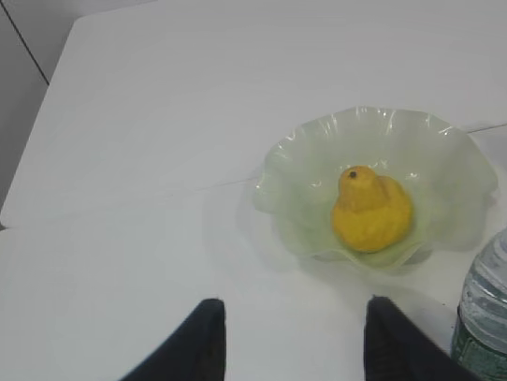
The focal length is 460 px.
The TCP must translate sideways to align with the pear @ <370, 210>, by 0.069 m to the right.
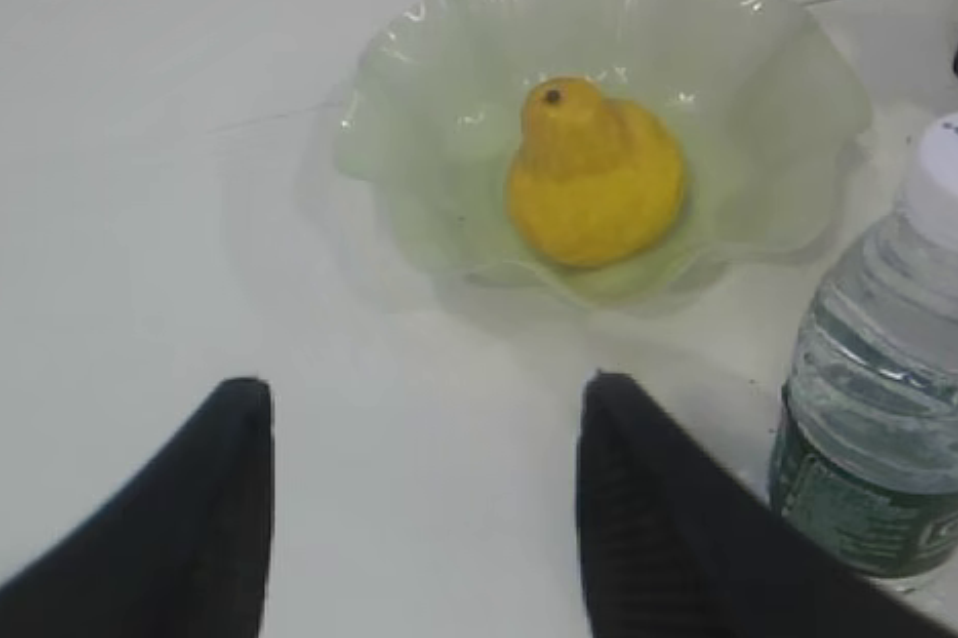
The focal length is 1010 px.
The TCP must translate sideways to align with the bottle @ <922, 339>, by 0.123 m to the right.
